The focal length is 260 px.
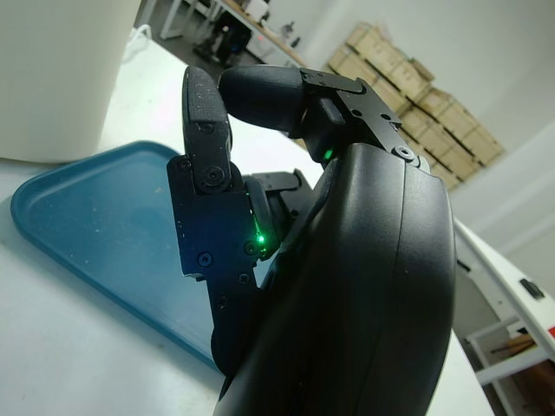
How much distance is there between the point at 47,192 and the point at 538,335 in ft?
4.804

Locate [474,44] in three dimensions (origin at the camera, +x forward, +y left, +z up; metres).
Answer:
(2.715, -2.171, 1.699)

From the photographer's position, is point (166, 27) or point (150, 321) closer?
point (150, 321)

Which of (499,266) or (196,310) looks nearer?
(196,310)

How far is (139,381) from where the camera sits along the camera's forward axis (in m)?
0.150

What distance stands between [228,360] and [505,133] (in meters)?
3.924

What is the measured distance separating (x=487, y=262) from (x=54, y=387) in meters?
1.507

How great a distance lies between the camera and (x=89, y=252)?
0.178 m

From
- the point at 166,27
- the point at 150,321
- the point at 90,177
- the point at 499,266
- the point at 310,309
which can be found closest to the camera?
the point at 310,309

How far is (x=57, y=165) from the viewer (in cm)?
20.7

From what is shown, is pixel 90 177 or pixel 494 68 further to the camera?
pixel 494 68

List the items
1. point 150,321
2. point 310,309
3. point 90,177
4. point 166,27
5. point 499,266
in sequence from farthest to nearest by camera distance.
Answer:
point 166,27, point 499,266, point 90,177, point 150,321, point 310,309

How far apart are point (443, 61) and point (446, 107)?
23.81 inches

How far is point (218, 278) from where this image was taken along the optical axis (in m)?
0.072

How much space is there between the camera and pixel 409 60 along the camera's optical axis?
274.8 centimetres

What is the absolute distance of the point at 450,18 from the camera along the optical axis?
2.663 meters

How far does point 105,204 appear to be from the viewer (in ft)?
0.684

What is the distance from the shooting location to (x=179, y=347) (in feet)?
0.569

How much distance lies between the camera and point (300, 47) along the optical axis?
313.5 centimetres

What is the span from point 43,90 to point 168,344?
18.1cm

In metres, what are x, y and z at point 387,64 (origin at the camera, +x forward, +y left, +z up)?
(2.778, -1.249, 1.495)

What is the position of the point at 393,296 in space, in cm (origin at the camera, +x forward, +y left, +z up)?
(5.6, -2.6, -2.0)
